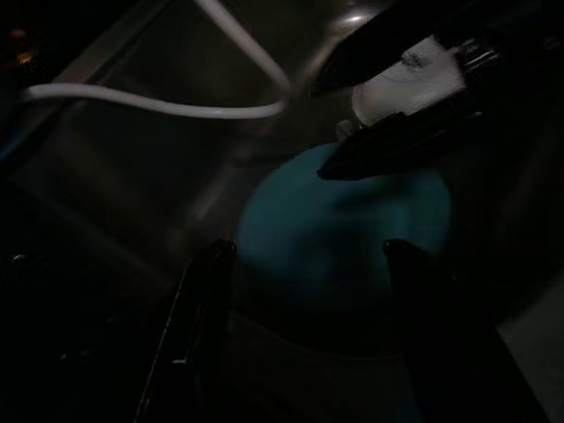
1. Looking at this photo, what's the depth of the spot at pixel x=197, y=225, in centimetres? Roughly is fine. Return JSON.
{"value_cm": 39}
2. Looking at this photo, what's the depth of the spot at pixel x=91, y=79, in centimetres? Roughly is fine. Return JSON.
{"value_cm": 31}
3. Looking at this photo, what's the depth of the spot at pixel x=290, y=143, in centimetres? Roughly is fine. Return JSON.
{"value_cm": 41}
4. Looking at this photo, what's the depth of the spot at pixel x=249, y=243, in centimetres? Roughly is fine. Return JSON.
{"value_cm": 29}
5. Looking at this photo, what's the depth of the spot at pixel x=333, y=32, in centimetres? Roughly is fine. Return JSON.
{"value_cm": 46}
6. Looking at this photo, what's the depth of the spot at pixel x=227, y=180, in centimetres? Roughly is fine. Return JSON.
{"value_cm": 41}
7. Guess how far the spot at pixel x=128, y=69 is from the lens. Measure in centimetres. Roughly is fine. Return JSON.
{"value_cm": 33}
